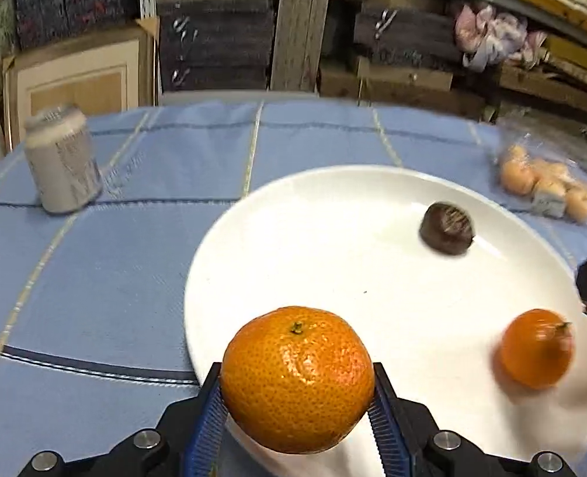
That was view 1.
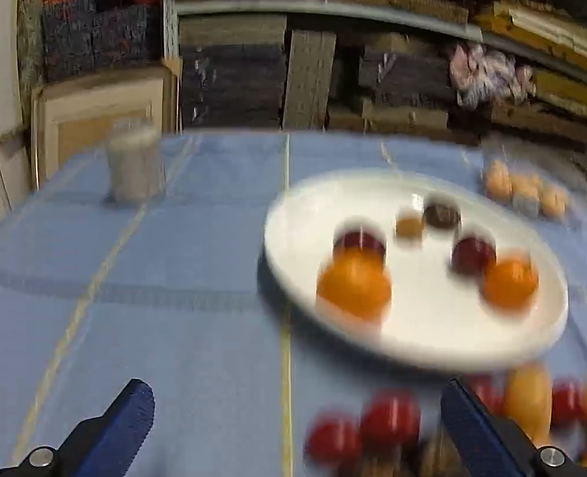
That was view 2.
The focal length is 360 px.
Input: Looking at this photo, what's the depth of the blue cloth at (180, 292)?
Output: approx. 26.5 centimeters
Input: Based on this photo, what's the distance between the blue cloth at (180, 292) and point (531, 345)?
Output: approx. 25.3 centimeters
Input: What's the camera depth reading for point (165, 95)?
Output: approx. 115.1 centimeters
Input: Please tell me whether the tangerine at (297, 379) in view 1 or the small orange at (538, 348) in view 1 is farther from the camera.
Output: the small orange
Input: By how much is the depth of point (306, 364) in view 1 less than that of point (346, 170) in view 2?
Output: 39.7 centimeters
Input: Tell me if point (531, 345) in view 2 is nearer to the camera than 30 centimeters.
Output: yes
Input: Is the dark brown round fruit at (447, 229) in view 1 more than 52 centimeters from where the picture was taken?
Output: no
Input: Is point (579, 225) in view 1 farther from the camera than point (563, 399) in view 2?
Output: yes
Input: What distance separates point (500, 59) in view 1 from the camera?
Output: approx. 96.4 centimeters
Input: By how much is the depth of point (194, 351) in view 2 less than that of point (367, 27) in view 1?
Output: 82.5 centimeters
